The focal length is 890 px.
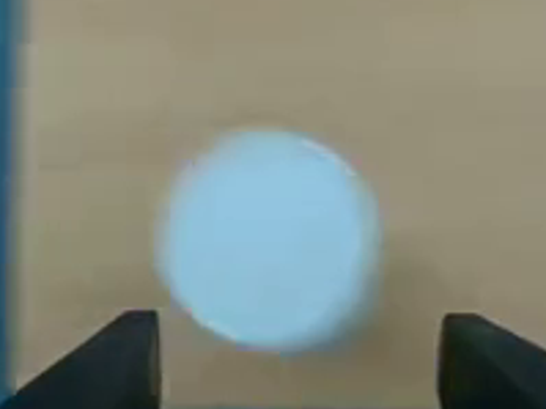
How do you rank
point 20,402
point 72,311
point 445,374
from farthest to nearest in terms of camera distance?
point 72,311 → point 445,374 → point 20,402

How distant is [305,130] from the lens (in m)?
0.18

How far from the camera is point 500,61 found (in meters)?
0.17

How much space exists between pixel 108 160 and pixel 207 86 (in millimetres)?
25

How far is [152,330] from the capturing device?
0.10m

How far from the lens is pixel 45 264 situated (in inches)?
7.02

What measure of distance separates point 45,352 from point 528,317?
0.304 ft

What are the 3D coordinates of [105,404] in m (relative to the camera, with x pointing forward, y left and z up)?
(0.078, 0.015, -0.018)

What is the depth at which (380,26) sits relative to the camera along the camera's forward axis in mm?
177

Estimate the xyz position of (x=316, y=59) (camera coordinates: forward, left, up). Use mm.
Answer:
(178, -8, 29)

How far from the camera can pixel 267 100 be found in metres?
0.18

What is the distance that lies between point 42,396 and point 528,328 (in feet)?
0.36

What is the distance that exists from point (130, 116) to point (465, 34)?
0.225 feet

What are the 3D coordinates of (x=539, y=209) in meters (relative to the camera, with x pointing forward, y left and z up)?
(0.168, -0.049, -0.001)

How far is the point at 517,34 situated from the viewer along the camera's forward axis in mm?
173

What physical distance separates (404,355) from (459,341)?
6.8cm

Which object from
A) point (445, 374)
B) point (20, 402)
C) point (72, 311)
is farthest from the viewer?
point (72, 311)

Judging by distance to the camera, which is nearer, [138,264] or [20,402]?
[20,402]

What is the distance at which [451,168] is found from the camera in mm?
172

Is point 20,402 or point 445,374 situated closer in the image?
point 20,402

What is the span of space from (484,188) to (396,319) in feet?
0.10

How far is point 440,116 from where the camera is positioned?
0.569 ft
